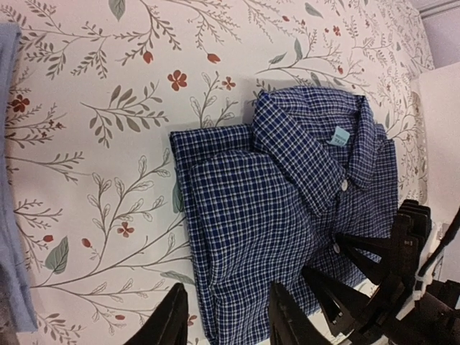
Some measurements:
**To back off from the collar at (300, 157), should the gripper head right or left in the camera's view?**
Left.

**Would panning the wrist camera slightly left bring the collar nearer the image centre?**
No.

